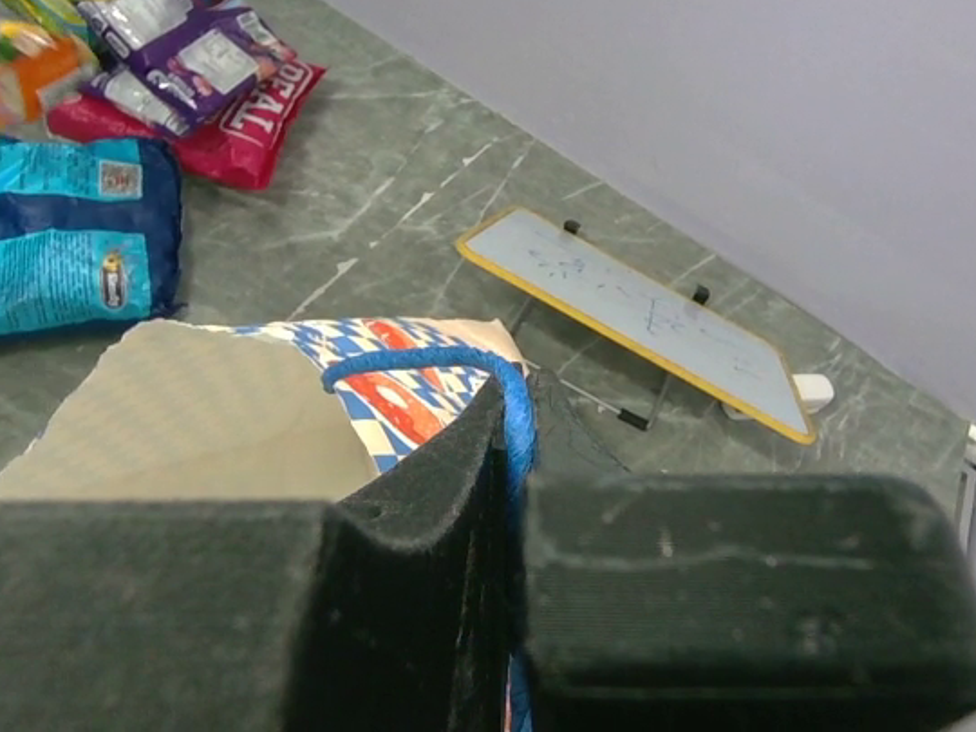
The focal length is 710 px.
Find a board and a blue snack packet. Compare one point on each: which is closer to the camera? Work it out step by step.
Board: at (550, 262), depth ~ 58.1 cm
Blue snack packet: at (73, 226), depth ~ 52.5 cm
Compare the depths: 52.5 < 58.1
Answer: blue snack packet
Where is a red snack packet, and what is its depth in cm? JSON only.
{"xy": [234, 152], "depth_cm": 62.4}
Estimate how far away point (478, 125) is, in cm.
79.7
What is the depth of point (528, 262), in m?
0.553
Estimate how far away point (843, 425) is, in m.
0.699
